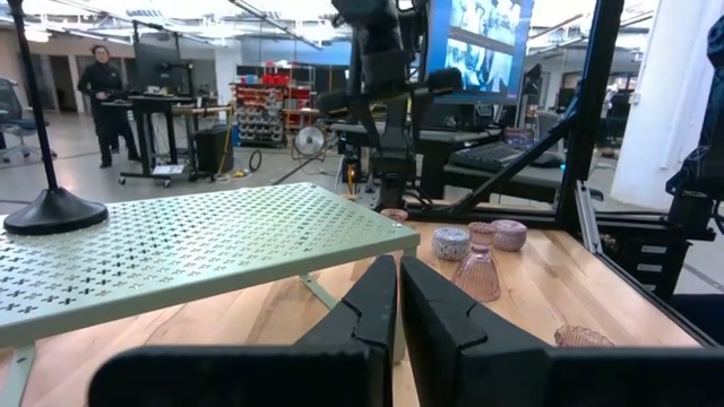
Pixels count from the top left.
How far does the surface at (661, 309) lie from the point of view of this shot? Roughly 18.4 inches.
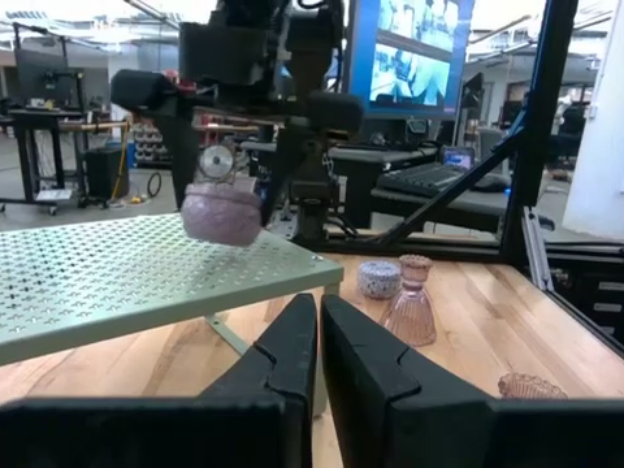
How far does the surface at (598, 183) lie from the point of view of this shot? Roughly 130.3 inches.
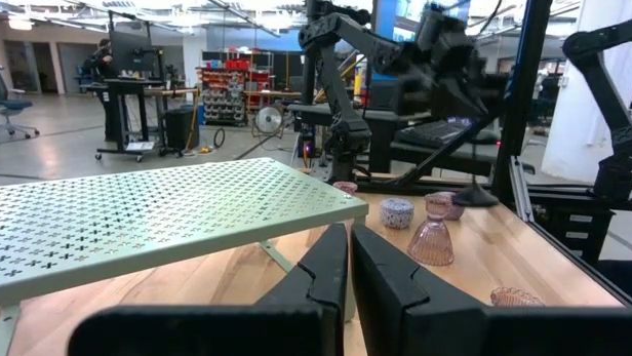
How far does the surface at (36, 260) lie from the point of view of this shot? Roughly 7.9 inches.
